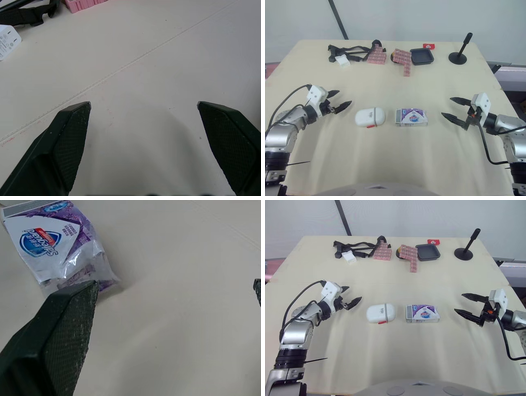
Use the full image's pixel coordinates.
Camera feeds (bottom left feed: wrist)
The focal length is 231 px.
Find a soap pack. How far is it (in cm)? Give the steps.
Position in the image: (57, 247)
Opposite edges: (25, 263), (93, 229)
Apparent size = sqrt((93 - 25)^2 + (263 - 229)^2) = 76 px
Real size: about 5.5 cm
Distance = focal length * real size / apparent size = 231 * 5.5 / 76 = 16.7 cm
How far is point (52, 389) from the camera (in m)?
0.06
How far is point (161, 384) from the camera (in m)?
0.13
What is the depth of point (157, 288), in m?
0.18
